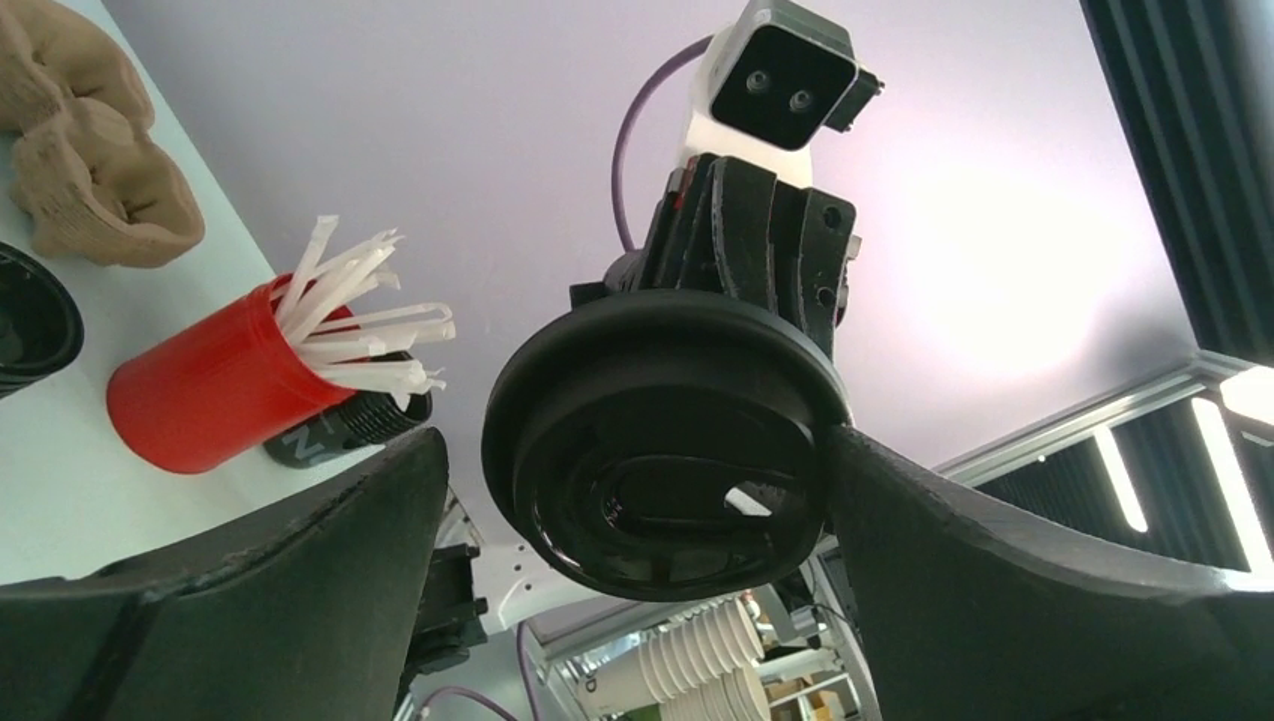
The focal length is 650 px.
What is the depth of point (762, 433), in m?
0.13
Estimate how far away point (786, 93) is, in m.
0.23
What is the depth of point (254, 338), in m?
0.45
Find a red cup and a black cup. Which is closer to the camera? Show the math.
Red cup: pixel (218, 389), depth ≈ 46.4 cm
Black cup: pixel (41, 326), depth ≈ 38.6 cm
Depths: 38.6 < 46.4
Closer: black cup
